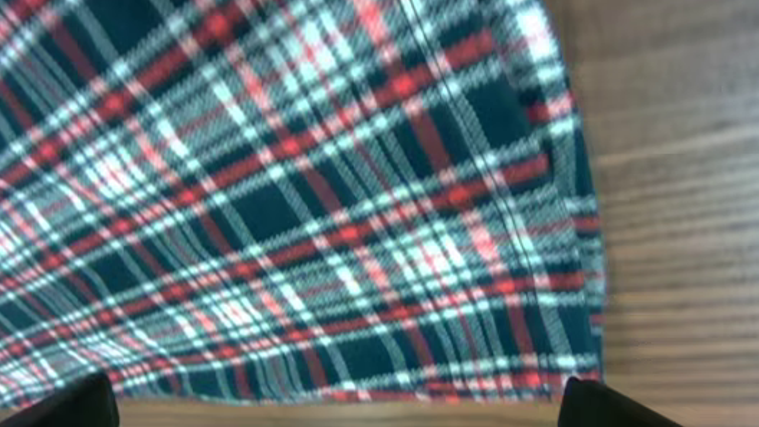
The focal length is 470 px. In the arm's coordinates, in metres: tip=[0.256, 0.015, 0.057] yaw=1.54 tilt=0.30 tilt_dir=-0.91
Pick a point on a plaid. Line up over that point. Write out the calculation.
Plaid: pixel (246, 204)
Going straight down, the gripper lands at: (398, 218)
Gap right in the image ≈ -0.053 m
Gap up in the image ≈ -0.005 m (as if seen from straight overhead; perspective puts the point's pixel above the landing spot)
Image right, in the arm's axes = (cos(yaw), sin(yaw)) = (cos(1.54), sin(1.54)) = (0.031, 1.000)
Image up, in the arm's axes = (-sin(yaw), cos(yaw)) = (-1.000, 0.031)
Move = gap right * image right + gap up * image up = -0.053 * (0.031, 1.000) + (-0.005) * (-1.000, 0.031) = (0.003, -0.053) m
Goal = tip + move = (0.256, 0.015) + (0.003, -0.053) = (0.259, -0.038) m
Length of the move = sqrt(0.003^2 + (-0.053)^2) = 0.053 m
Lined up already (within 0.02 m)? 0.053 >= 0.02, so no
